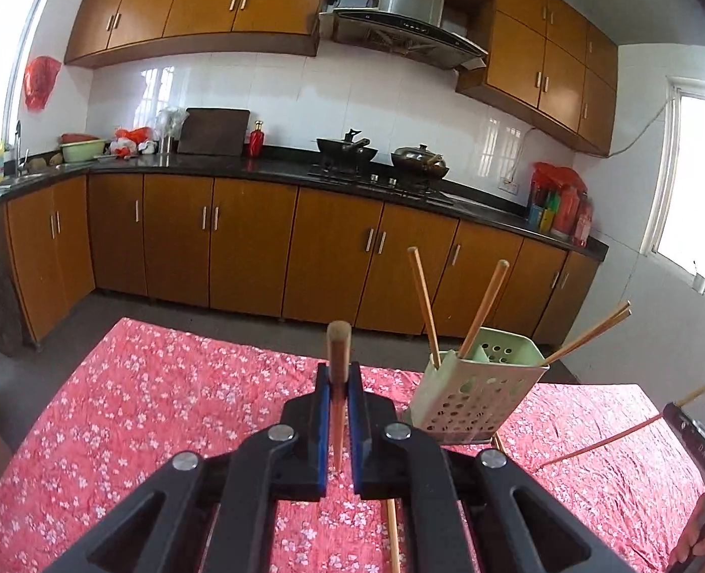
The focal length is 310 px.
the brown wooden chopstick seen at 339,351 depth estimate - 10.2 cm
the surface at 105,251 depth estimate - 124.0 cm
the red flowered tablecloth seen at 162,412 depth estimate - 28.1 cm
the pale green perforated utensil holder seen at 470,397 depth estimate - 29.8 cm
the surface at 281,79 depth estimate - 146.5 cm
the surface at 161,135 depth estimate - 141.1 cm
